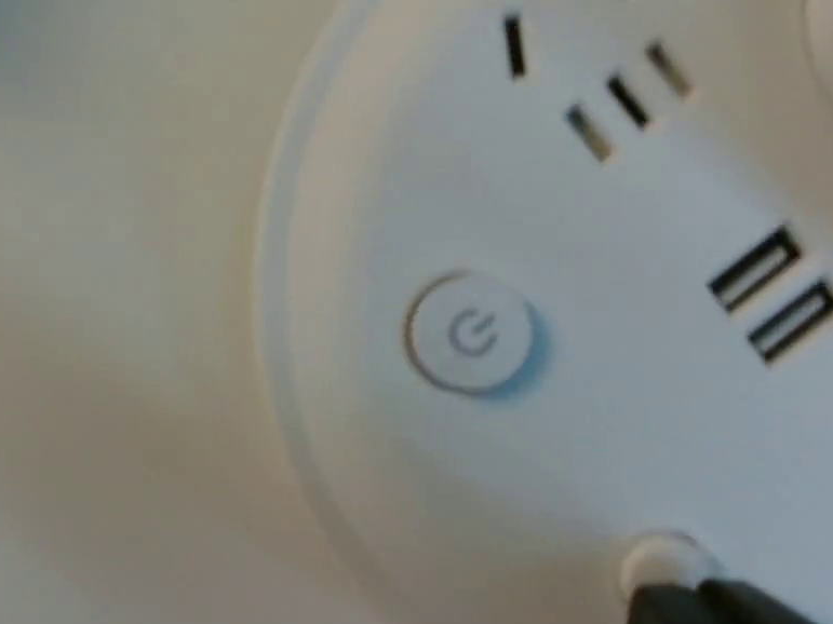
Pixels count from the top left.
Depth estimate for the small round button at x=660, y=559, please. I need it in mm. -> Depth: 136 mm.
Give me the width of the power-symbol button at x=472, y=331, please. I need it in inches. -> It measures about 0.7 in.
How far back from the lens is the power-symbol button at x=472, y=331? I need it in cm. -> 13.4 cm or so.
